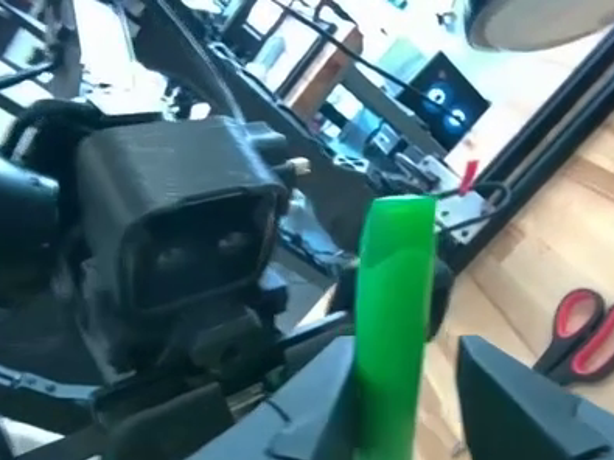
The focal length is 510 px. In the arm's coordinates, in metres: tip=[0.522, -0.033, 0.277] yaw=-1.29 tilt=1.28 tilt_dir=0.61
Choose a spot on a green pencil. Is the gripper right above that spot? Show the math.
Green pencil: at (398, 232)
Spot straight below the gripper: right of the image
Gap right in the image ≈ 0.023 m, after correcting for the viewing angle (in raw pixels, the point is left of the landing spot)
Gap up in the image ≈ 0.001 m
Image right, in the arm's axes = (cos(yaw), sin(yaw)) = (cos(-1.29), sin(-1.29)) = (0.277, -0.961)
Image up, in the arm's axes = (-sin(yaw), cos(yaw)) = (0.961, 0.277)
Move = gap right × image right + gap up × image up = 0.023 × (0.277, -0.961) + 0.001 × (0.961, 0.277) = (0.007, -0.022) m
Goal = tip + move = (0.522, -0.033) + (0.007, -0.022) = (0.529, -0.055) m
Distance to move = √(0.007² + (-0.022)²) = 0.023 m
Lined up (within 0.02 m)? 0.023 ≥ 0.02, so no
